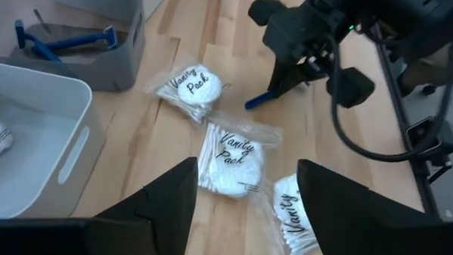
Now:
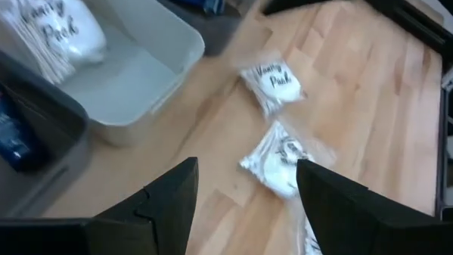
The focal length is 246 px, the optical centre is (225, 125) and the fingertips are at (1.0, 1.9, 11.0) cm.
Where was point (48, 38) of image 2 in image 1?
out of view
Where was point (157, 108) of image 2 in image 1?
[65, 173]
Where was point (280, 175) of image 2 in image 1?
[228, 177]
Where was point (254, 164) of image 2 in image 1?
[201, 177]
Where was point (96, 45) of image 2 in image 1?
out of view
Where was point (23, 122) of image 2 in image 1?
out of view
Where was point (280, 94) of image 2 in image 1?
[202, 98]
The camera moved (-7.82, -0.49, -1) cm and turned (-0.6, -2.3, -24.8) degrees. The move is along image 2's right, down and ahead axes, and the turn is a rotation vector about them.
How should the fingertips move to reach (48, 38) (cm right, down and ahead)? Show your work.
Match in image 1: out of view, so can't triangulate
Estimated depth ≈ 25.4 cm
Right of the camera ≈ -18.7 cm
Down from the camera ≈ -9.1 cm
From the fingertips = (right, down, depth) − fingertips = (-18.7, -9.1, 25.4) − (1.0, 1.9, 11.0) = (-19.7, -11.0, 14.4) cm
If I closed now, would that point be between the fingertips? no
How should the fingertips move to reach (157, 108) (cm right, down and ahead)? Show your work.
Match in image 1: (65, 173)
Lens distortion: small
With the camera's turn undone = (65, 173) rotated by (0.6, 2.3, 24.8) degrees = (74, 102)
Disparity in x = 74 − 157 = -83 px
Pixels from centre = 74 − 225 = -151 px
Depth = (focal length × move right − pixels from centre × move ahead) ÷ disparity = (246 × (-7.82) − (-151) × (-1)) ÷ (-83) = (-1923.72 − 151) ÷ (-83) = -2074.72 ÷ (-83) = 25.0 cm
Right of the camera = (x − centre x) × depth ÷ focal length = (157 − 225) × 25.0 ÷ 246 = -6.9 cm
Down from the camera = (y − centre y) × depth ÷ focal length = (108 − 125) × 25.0 ÷ 246 = -1.7 cm
From the fingertips = (right, down, depth) − fingertips = (-6.9, -1.7, 25.0) − (1.0, 1.9, 11.0) = (-7.9, -3.6, 14.0) cm
If I closed now, would that point be between the fingertips? no
